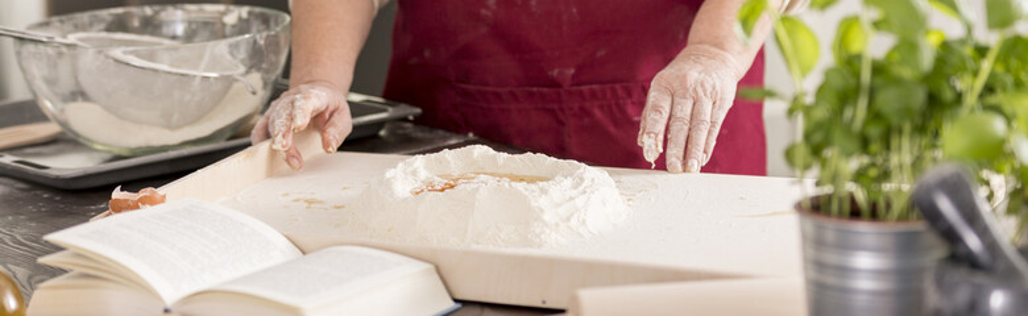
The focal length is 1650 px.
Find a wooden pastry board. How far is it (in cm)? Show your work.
Pixel: (535, 275)
Edges: (166, 191), (799, 249)
Size in pixels = √((799 - 166)² + (249 - 191)²) = 636 px
Real size ≈ 56.0 cm
Distance = focal length · real size / size in pixels = 1650 · 56.0 / 636 = 145.3 cm
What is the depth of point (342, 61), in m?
2.014
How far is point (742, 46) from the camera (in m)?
1.880
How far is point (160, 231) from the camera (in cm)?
136.3
